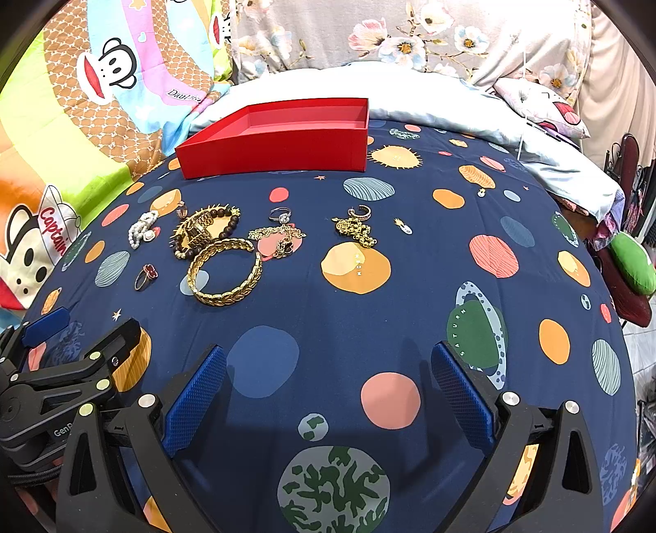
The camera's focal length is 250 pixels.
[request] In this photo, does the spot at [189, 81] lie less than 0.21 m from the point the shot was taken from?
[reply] Nope.
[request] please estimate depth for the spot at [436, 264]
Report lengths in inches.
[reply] Looks like 6.7 in.
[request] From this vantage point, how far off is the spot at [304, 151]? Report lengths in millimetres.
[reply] The camera is 251 mm from the spot at [304, 151].
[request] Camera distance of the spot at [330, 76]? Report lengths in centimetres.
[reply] Estimated at 81.0 cm.
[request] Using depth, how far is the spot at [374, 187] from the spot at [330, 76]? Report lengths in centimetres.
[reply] Roughly 93.3 cm.
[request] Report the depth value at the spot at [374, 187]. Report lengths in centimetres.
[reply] Looks like 23.6 cm.
